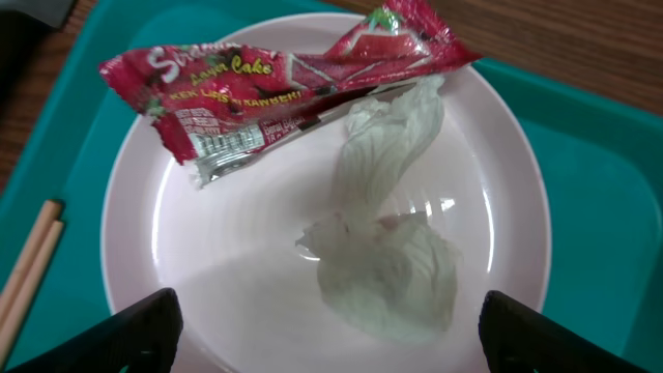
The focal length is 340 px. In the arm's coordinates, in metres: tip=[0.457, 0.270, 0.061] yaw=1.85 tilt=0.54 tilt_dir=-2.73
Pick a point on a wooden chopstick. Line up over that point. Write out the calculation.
Wooden chopstick: pixel (33, 260)
Going straight down, the gripper lands at: (338, 276)
Gap right in the image ≈ -0.155 m
Gap up in the image ≈ 0.003 m
Image right, in the arm's axes = (cos(yaw), sin(yaw)) = (cos(1.85), sin(1.85)) = (-0.276, 0.961)
Image up, in the arm's axes = (-sin(yaw), cos(yaw)) = (-0.961, -0.276)
Move = gap right * image right + gap up * image up = -0.155 * (-0.276, 0.961) + 0.003 * (-0.961, -0.276) = (0.040, -0.150) m
Goal = tip + move = (0.457, 0.270) + (0.040, -0.150) = (0.497, 0.120) m
Distance to move = sqrt(0.040^2 + (-0.150)^2) = 0.155 m
Lined up before the move (within 0.02 m)? 0.155 >= 0.02, so no
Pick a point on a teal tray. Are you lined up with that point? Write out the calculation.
Teal tray: pixel (595, 138)
Going straight down, the gripper lands at: (338, 276)
Gap right in the image ≈ 0.114 m
Gap up in the image ≈ 0.062 m
Image right, in the arm's axes = (cos(yaw), sin(yaw)) = (cos(1.85), sin(1.85)) = (-0.276, 0.961)
Image up, in the arm's axes = (-sin(yaw), cos(yaw)) = (-0.961, -0.276)
Move = gap right * image right + gap up * image up = 0.114 * (-0.276, 0.961) + 0.062 * (-0.961, -0.276) = (-0.091, 0.092) m
Goal = tip + move = (0.457, 0.270) + (-0.091, 0.092) = (0.366, 0.362) m
Distance to move = sqrt((-0.091)^2 + 0.092^2) = 0.129 m
Lined up (within 0.02 m)? 0.129 >= 0.02, so no
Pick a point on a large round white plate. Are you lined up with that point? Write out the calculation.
Large round white plate: pixel (201, 242)
Going straight down, the gripper lands at: (338, 276)
Gap right in the image ≈ -0.065 m
Gap up in the image ≈ 0.013 m
Image right, in the arm's axes = (cos(yaw), sin(yaw)) = (cos(1.85), sin(1.85)) = (-0.276, 0.961)
Image up, in the arm's axes = (-sin(yaw), cos(yaw)) = (-0.961, -0.276)
Move = gap right * image right + gap up * image up = -0.065 * (-0.276, 0.961) + 0.013 * (-0.961, -0.276) = (0.005, -0.066) m
Goal = tip + move = (0.457, 0.270) + (0.005, -0.066) = (0.462, 0.204) m
Distance to move = sqrt(0.005^2 + (-0.066)^2) = 0.066 m
Lined up (within 0.02 m)? 0.066 >= 0.02, so no
